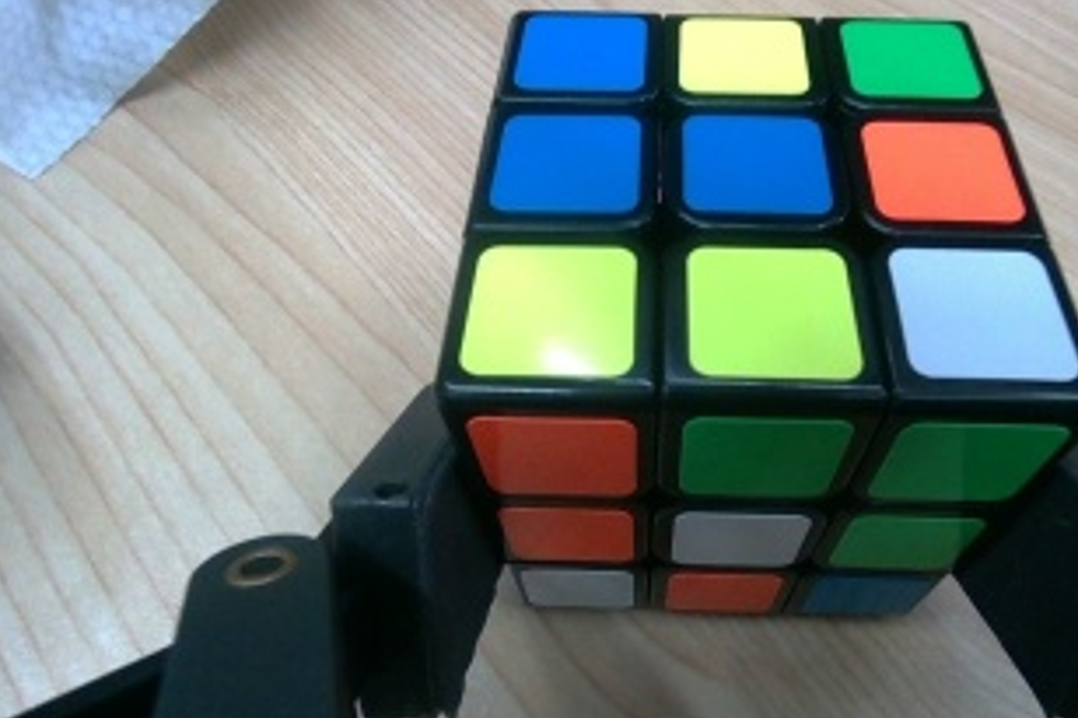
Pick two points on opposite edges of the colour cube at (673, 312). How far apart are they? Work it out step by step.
Physical span ≈ 4.9 cm
Opposite edges: (454, 308), (1077, 321)
Apparent span = sqrt((1077 - 454)^2 + (321 - 308)^2) = 623 px
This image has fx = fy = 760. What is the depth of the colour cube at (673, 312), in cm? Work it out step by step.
Distance = focal length * physical span / apparent span = 760 * 4.9 / 623 = 6.0 cm
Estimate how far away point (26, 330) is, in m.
0.13
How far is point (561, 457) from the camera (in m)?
0.06
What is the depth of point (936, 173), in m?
0.07
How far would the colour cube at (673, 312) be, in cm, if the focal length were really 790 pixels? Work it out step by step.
Distance = focal length * physical span / apparent span = 790 * 4.9 / 623 = 6.2 cm
